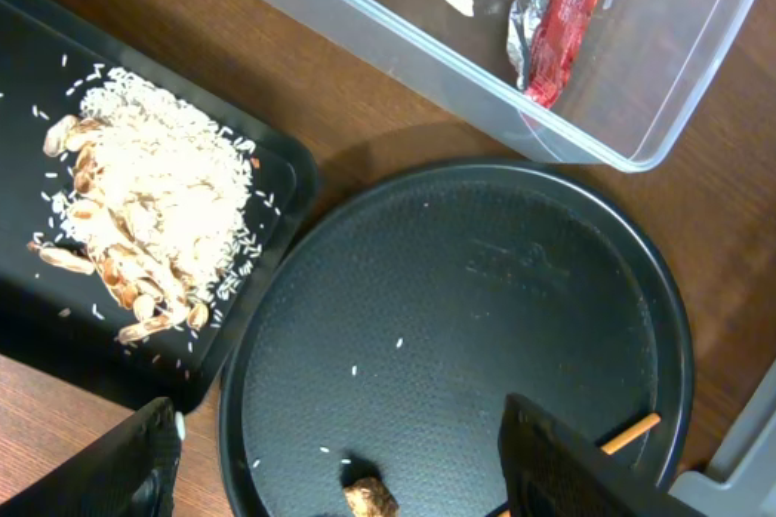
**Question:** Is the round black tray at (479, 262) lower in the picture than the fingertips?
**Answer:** no

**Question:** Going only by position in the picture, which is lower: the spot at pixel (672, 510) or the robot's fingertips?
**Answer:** the spot at pixel (672, 510)

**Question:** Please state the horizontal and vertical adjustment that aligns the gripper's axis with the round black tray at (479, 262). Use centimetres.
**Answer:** 10 cm right; 9 cm down

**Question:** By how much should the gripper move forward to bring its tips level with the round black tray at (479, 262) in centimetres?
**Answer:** 24 cm

